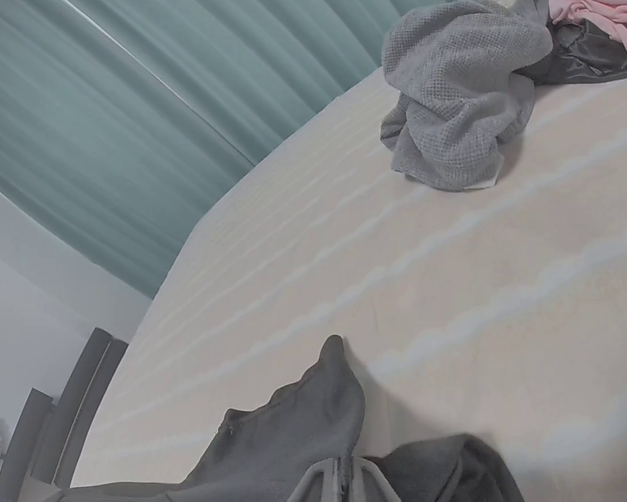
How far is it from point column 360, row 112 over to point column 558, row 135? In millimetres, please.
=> 496 millimetres.
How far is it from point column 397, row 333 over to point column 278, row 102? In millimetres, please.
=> 1462 millimetres.
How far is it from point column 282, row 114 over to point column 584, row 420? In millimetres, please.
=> 1560 millimetres.
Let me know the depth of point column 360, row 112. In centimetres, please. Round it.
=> 63 centimetres.
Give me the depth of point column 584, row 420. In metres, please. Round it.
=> 0.07 metres.
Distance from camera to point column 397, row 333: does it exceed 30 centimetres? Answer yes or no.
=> No.
